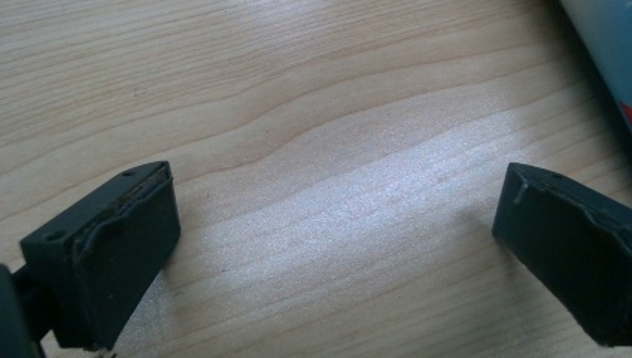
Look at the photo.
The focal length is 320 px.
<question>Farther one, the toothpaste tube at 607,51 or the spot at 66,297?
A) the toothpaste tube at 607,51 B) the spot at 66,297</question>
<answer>A</answer>
